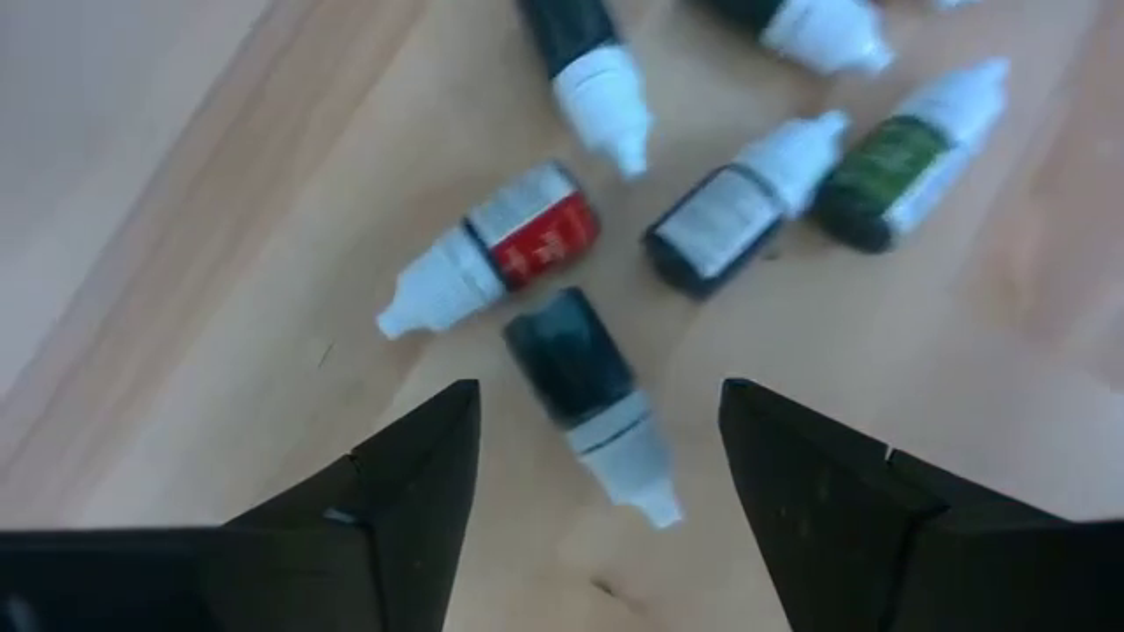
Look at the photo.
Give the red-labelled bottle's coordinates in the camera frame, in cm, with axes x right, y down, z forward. (-0.6, -1.7, 11.0)
